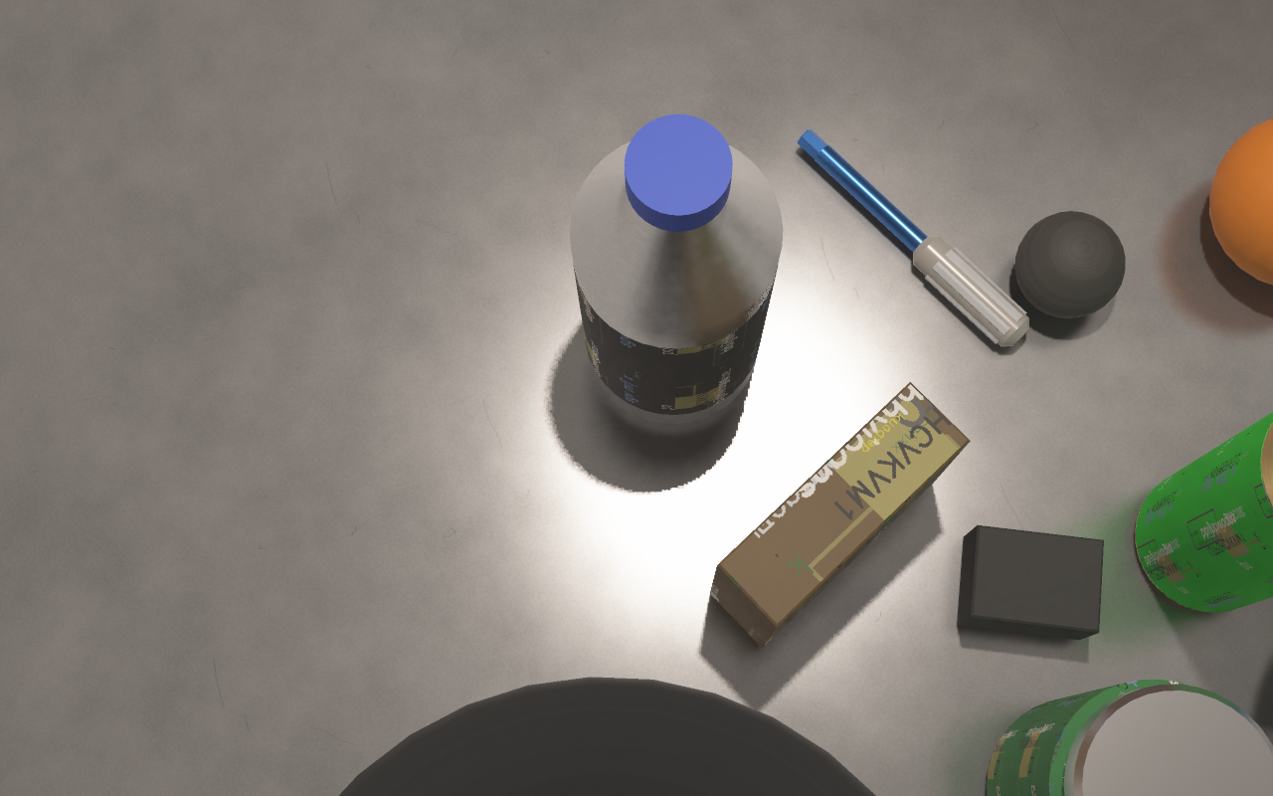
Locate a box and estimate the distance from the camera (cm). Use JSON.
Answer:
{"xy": [835, 514], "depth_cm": 51.4}

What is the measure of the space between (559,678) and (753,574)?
104 millimetres

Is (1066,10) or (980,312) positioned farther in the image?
(1066,10)

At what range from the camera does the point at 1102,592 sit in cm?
58.1

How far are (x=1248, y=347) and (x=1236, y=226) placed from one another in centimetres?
5.4

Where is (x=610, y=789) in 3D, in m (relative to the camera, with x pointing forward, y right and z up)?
(0.558, -0.009, -0.138)

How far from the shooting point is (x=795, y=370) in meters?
0.603

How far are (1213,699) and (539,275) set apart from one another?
29.1cm

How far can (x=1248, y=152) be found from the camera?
0.572 m

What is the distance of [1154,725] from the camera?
1.491 ft

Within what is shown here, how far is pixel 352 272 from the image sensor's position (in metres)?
0.615

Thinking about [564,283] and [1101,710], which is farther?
[564,283]

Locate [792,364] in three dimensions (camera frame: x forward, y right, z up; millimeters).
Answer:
(604, 59, 13)

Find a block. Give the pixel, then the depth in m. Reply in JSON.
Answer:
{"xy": [1030, 582], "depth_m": 0.554}

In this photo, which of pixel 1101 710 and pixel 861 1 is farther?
pixel 861 1

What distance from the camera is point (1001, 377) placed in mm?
602

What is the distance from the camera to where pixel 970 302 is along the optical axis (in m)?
0.594

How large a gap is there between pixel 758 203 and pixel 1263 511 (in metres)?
0.174

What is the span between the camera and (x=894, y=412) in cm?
52.2
